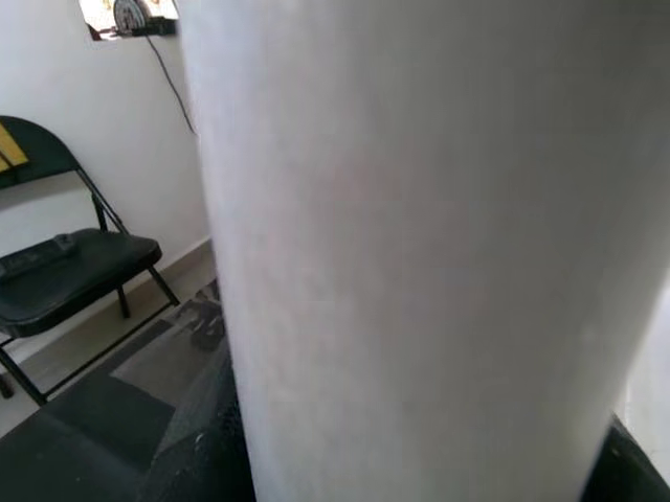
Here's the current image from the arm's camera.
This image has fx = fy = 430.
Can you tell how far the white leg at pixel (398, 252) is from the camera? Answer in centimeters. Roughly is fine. Depth: 5 cm.
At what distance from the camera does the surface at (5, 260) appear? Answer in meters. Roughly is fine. Estimated at 1.04 m.
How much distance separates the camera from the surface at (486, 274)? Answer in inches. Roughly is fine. Roughly 2 in.
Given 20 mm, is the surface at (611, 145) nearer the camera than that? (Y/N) N.
